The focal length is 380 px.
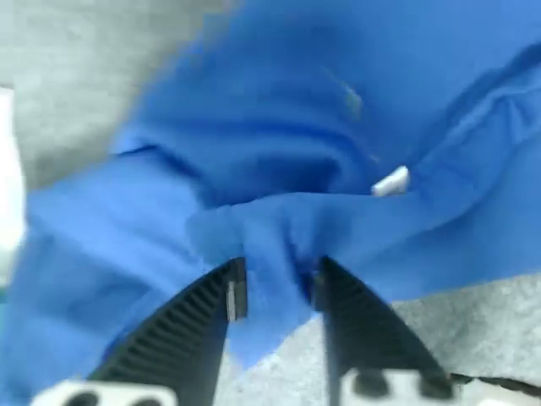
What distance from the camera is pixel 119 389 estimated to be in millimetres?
73

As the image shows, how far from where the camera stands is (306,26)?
14.2 cm

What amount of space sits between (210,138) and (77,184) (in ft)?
0.185

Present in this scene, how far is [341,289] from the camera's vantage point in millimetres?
113

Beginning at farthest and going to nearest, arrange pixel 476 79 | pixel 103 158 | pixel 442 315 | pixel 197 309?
pixel 442 315, pixel 103 158, pixel 476 79, pixel 197 309

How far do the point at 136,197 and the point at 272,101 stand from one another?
0.214ft

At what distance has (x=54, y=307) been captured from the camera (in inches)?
6.52

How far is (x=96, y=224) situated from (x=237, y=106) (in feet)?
0.247

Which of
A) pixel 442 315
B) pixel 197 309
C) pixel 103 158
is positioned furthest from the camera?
pixel 442 315

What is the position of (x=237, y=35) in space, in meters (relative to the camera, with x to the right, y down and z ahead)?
(-0.012, -0.065, 0.147)

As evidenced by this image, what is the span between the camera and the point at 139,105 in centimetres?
15.7

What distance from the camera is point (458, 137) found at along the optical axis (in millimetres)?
153

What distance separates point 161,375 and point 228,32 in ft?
0.403

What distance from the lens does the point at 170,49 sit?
0.500ft

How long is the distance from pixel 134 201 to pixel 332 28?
10.0cm

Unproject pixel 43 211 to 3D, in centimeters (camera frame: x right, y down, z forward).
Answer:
(-9.3, 0.3, 15.8)

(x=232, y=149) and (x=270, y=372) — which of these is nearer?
(x=232, y=149)

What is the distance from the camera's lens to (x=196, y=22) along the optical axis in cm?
14.8

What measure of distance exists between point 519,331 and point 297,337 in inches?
4.96

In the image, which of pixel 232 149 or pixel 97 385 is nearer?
pixel 97 385

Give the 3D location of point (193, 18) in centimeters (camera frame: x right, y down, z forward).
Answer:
(-2.9, -7.2, 14.8)

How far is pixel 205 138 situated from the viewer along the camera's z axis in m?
0.149
